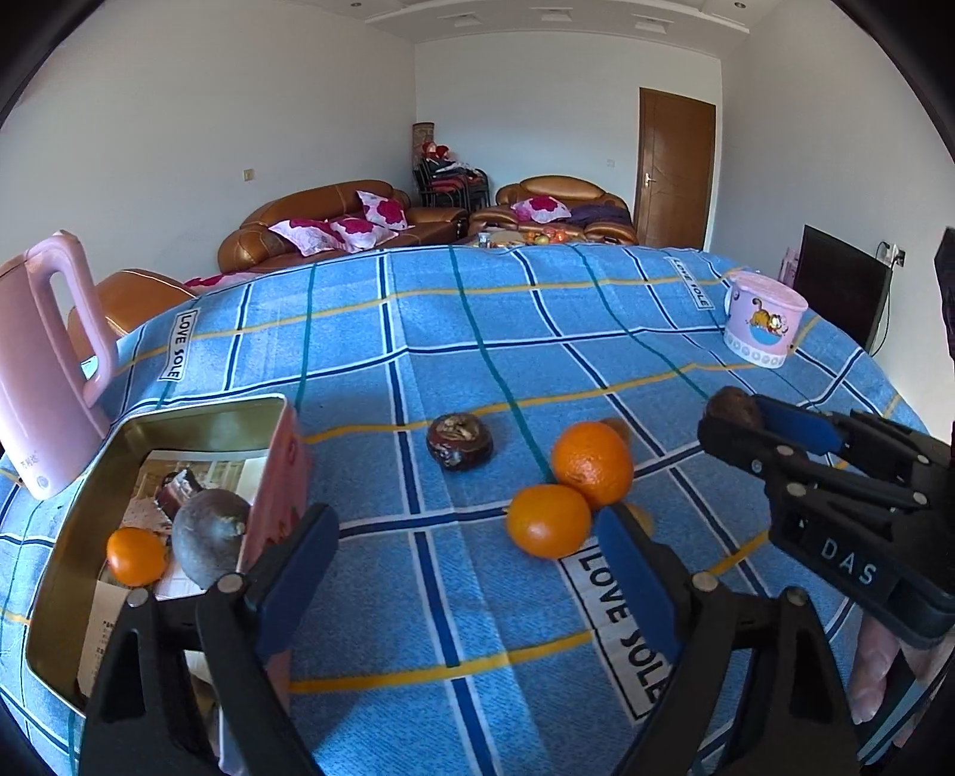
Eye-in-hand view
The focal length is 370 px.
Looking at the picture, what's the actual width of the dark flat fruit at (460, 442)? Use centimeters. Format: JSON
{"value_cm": 3.6}

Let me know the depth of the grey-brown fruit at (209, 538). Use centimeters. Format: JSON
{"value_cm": 11.8}

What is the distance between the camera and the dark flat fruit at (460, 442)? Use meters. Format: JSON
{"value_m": 0.204}

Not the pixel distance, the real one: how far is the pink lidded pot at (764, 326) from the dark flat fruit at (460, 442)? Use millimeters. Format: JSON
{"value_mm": 344}

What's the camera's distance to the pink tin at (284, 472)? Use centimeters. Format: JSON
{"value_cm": 16.6}

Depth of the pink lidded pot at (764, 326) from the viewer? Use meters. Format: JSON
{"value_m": 0.283}

